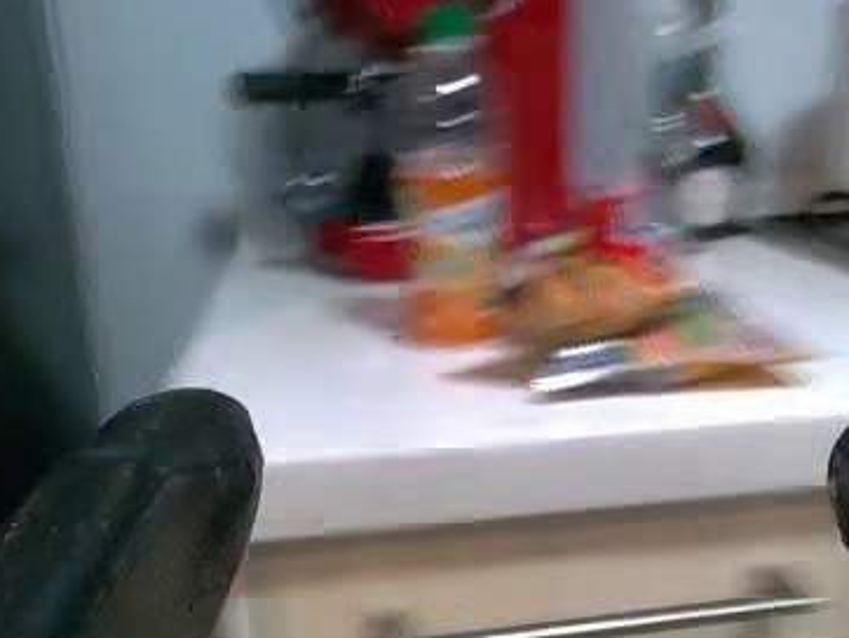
I need the image direction: is the bottle up or down from the green cap at (451, 19) in this shot?
[1] down
[2] up
[1]
Is the bottle over 24mm wide?
[1] No
[2] Yes
[2]
